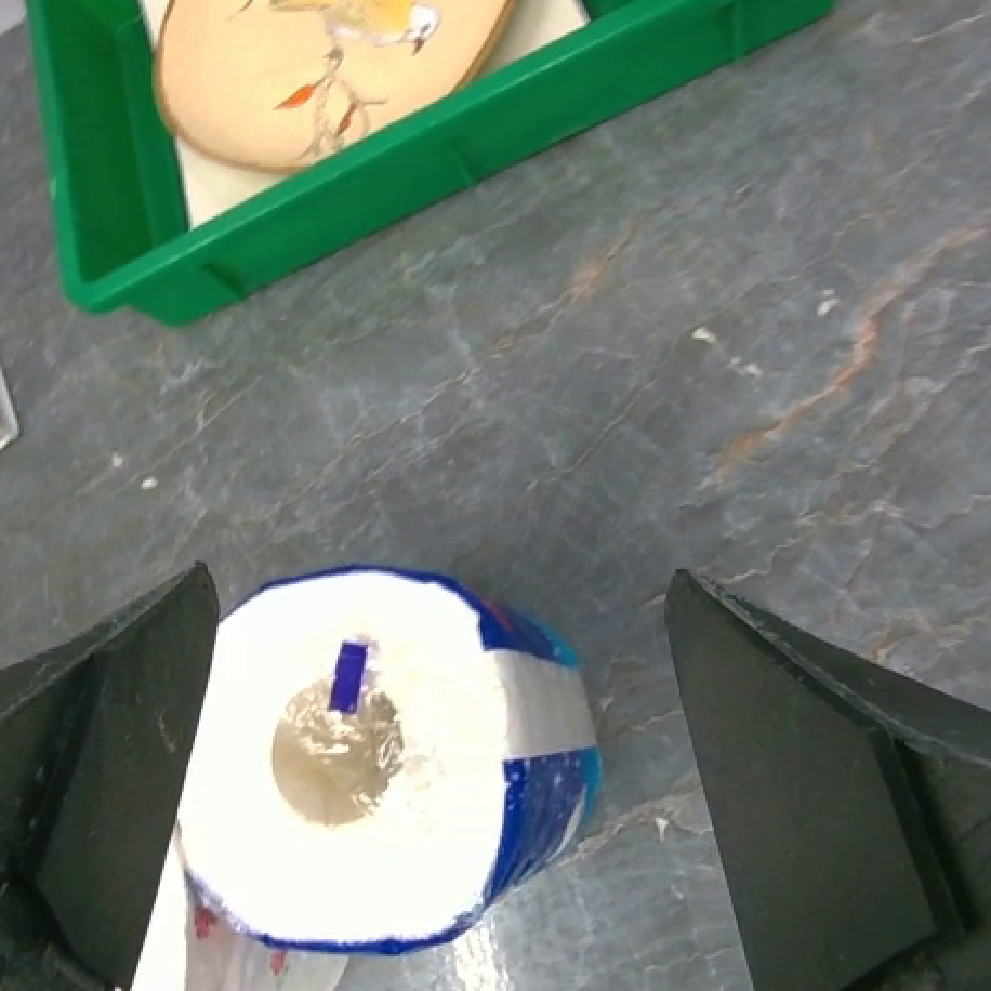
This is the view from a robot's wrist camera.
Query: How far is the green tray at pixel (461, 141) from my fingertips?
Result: 264 millimeters
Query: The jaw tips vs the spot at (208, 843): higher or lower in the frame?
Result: Higher
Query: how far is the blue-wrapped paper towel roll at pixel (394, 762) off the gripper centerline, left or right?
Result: Left: 13 millimeters
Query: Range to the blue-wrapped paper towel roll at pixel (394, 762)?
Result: 223 millimeters
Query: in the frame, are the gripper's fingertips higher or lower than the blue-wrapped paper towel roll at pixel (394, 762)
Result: Higher
